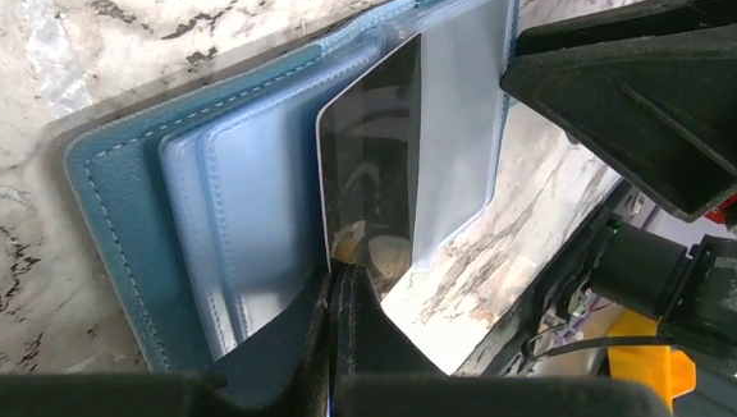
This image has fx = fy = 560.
Query: Between pixel (x=92, y=363) and pixel (x=589, y=87), which is at greater depth?
Result: pixel (x=589, y=87)
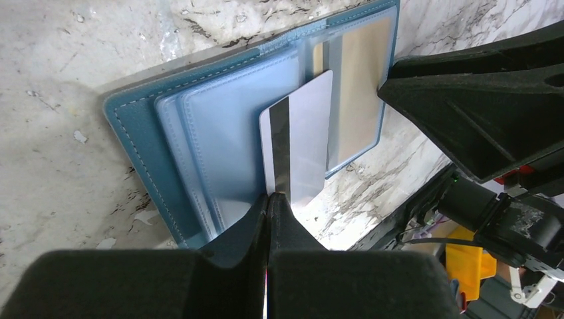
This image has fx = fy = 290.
Query: Between pixel (x=272, y=37) and pixel (x=445, y=15), which is at greater depth?
Result: pixel (x=445, y=15)
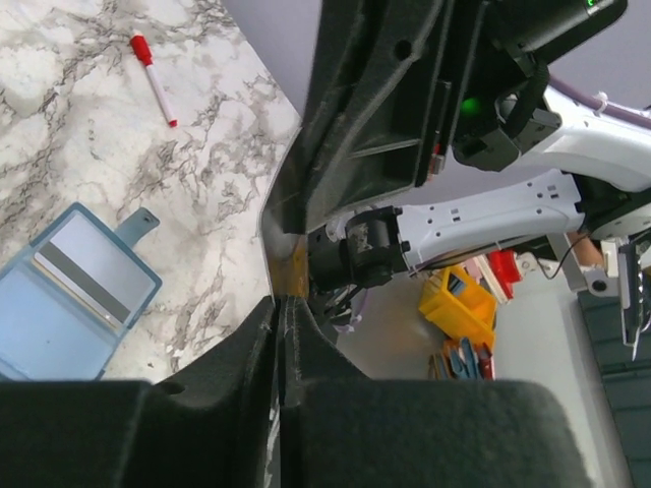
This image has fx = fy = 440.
Query: Between pixel (x=45, y=302) and pixel (x=58, y=124), which is at greater depth?
Result: pixel (x=58, y=124)
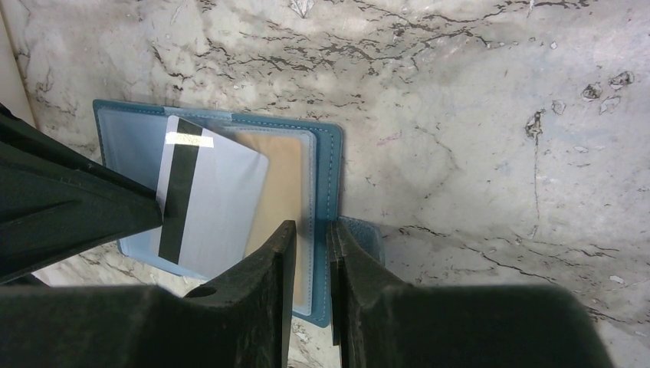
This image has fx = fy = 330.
Query: Between pixel (x=278, y=57) and pixel (x=45, y=274), which is at greater depth?
Result: pixel (x=45, y=274)
